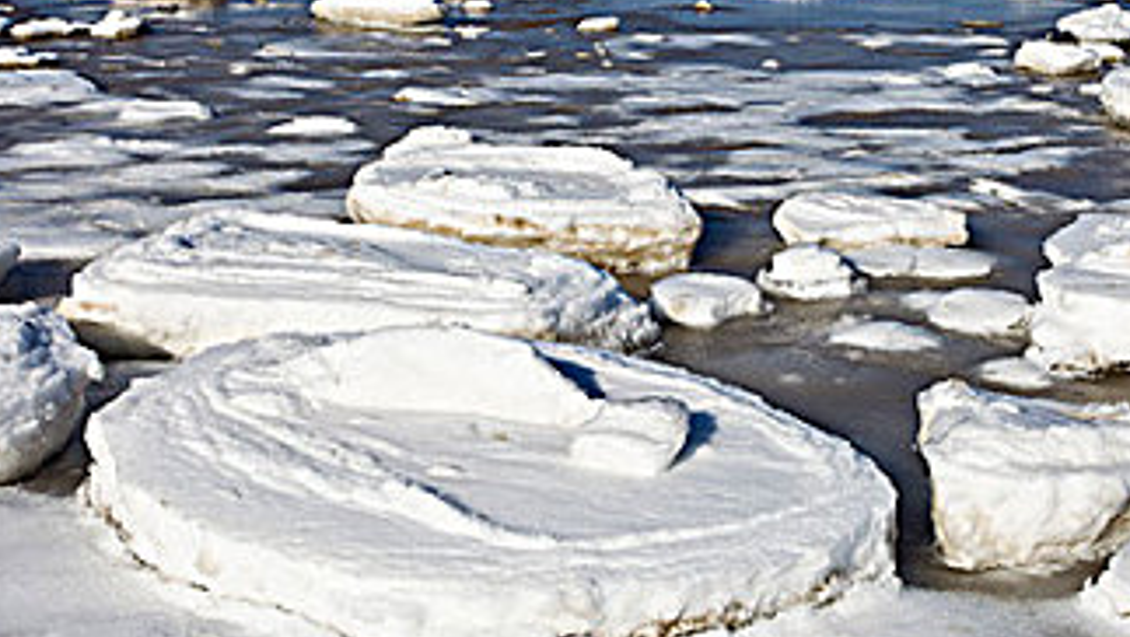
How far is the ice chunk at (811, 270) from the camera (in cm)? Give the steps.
Edge pixels: (756, 280), (857, 272)
True size ≈ 36.2 cm
Apparent size = √((857 − 756)² + (280 − 272)²) = 101 px
Focal length ≈ 1480 px
Distance from the camera = focal length × true size ÷ apparent size = 1480 × 36.2 ÷ 101 = 530.5 cm
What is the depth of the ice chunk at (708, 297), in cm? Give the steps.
Edge pixels: (650, 303), (763, 295)
True size ≈ 38.3 cm
Apparent size = √((763 − 650)² + (303 − 295)²) = 113 px
Distance from the camera = focal length × true size ÷ apparent size = 1480 × 38.3 ÷ 113 = 501.6 cm
